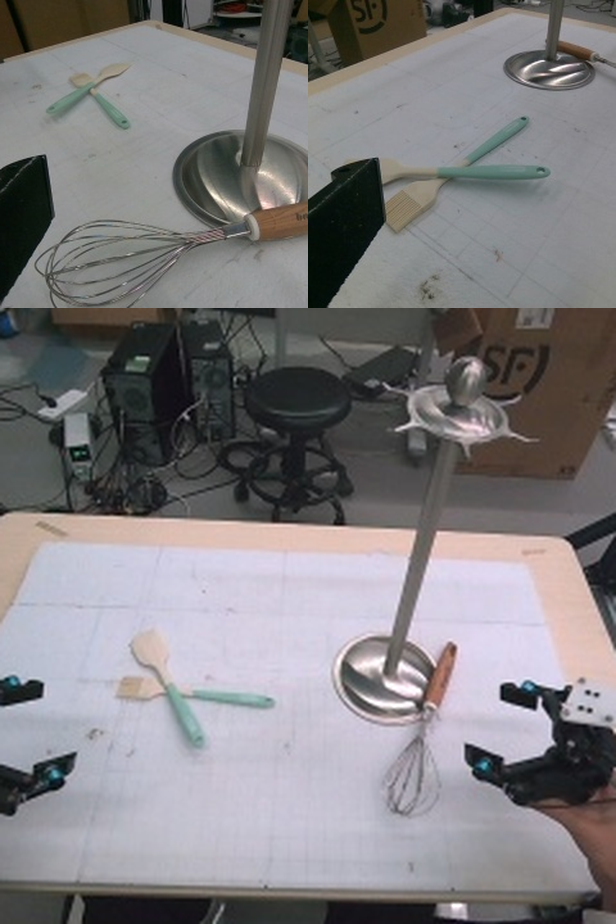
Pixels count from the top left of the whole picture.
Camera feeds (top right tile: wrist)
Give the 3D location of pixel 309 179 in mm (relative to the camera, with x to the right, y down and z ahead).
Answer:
(-151, 25, 293)

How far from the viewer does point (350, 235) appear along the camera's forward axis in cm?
7.6

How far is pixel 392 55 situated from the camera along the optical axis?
52.0cm

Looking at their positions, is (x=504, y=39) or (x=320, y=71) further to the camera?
(x=320, y=71)

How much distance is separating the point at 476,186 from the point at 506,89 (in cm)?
19.5

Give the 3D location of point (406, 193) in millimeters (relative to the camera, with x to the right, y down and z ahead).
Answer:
(-50, 36, 260)

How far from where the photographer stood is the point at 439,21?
97.13 inches

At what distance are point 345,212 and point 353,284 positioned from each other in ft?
0.531

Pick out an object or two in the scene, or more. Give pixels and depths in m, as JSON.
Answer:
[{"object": "brush", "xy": [422, 198], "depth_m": 0.255}, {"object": "spatula", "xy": [474, 172], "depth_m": 0.266}]

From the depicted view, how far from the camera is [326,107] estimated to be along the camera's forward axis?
1.304ft

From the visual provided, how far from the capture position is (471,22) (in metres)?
0.652

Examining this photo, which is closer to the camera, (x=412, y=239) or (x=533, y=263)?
(x=533, y=263)

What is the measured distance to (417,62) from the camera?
0.495 m

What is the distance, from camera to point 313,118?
0.377 m

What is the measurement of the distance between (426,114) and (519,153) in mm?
137

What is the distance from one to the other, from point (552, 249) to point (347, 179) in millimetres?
183

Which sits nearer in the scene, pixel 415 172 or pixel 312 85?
pixel 415 172

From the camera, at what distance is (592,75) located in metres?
0.423
